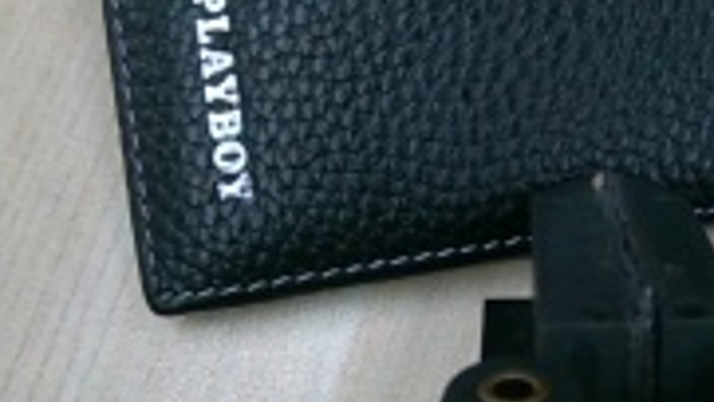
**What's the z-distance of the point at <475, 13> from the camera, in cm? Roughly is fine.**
Roughly 12 cm

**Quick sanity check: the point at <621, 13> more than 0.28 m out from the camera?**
No

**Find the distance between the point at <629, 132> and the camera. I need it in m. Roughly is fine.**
Roughly 0.10 m

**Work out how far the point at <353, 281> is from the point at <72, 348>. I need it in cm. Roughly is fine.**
Roughly 4 cm

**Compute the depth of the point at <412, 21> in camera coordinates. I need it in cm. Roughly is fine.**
Roughly 12 cm

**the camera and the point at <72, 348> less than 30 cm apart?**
Yes

